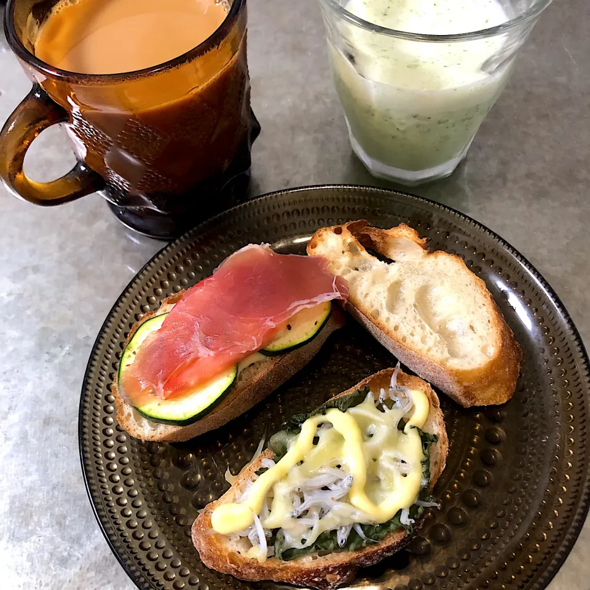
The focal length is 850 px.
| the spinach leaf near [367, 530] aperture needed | 5.1 cm. |
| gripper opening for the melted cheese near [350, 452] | 4.3 cm. |
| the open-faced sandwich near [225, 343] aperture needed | 5.4 cm. |
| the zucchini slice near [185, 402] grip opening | 4.2 cm. |
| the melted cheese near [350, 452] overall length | 8.9 cm. |
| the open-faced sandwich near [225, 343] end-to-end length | 10.5 cm. |
